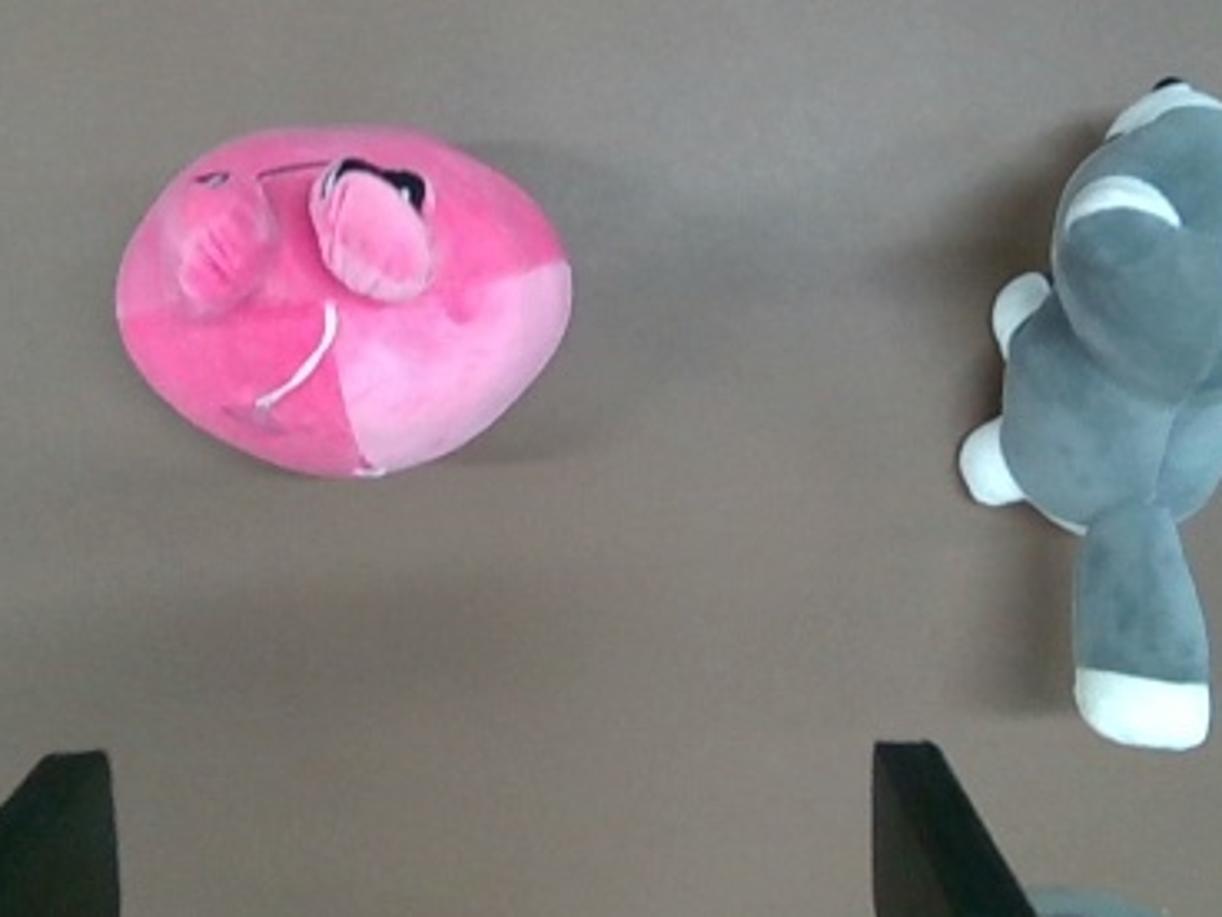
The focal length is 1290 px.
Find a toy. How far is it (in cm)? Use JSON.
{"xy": [340, 297], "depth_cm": 47.3}
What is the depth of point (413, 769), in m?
0.63
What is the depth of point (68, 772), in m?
0.14
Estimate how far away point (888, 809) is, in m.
0.14
